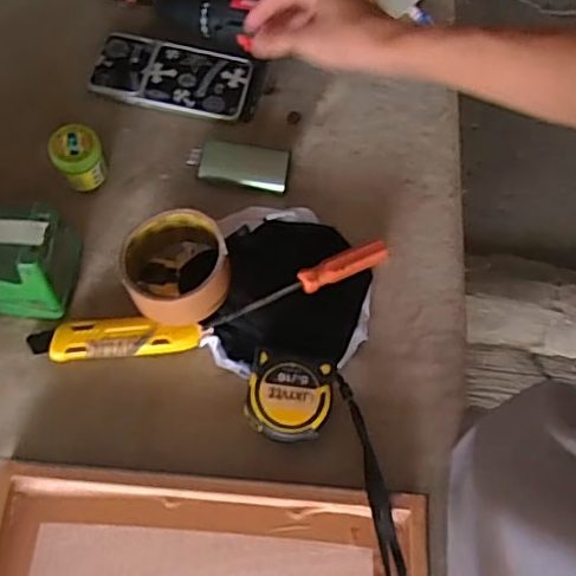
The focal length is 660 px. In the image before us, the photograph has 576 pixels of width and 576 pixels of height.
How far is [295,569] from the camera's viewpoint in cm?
50.5

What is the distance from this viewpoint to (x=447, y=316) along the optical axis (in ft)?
1.95

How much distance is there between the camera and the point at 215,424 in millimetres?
547

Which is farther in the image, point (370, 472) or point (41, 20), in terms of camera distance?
point (41, 20)

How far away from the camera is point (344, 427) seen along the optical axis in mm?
539

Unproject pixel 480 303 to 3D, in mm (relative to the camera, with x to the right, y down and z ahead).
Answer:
(393, 27, 1393)

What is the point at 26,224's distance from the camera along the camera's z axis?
496 millimetres

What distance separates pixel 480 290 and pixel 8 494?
43.09 inches

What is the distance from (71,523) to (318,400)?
0.21 meters

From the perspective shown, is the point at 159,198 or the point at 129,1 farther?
the point at 129,1

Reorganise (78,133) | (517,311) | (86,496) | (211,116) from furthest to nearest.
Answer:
(517,311) → (211,116) → (78,133) → (86,496)

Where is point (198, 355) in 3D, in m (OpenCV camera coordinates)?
(-0.077, 0.056, 0.565)

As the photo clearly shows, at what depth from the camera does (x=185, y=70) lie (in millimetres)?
651

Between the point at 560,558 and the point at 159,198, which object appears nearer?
the point at 560,558

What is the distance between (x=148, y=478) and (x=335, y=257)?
235mm

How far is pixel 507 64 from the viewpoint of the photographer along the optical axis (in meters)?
0.44

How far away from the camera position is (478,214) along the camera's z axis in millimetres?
1486

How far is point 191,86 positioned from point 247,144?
87mm

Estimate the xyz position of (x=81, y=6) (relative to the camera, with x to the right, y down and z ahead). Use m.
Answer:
(-0.224, -0.305, 0.679)

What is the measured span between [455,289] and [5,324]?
395 millimetres

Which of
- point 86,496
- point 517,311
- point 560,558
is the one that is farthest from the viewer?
point 517,311

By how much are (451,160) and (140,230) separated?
1.023 feet

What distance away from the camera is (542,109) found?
45.4cm
